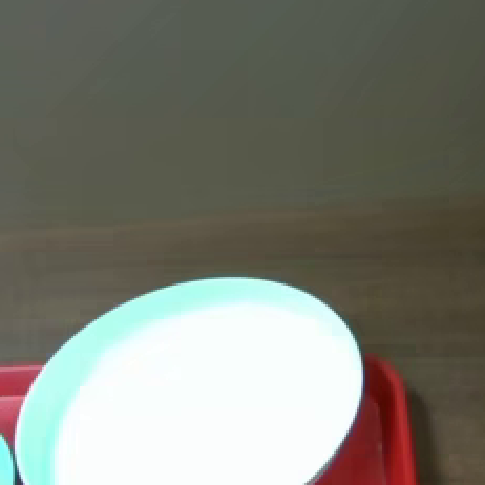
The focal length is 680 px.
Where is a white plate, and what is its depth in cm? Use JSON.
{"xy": [192, 406], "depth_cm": 39.3}
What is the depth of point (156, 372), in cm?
41.3
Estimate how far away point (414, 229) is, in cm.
56.7
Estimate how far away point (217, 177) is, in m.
0.626
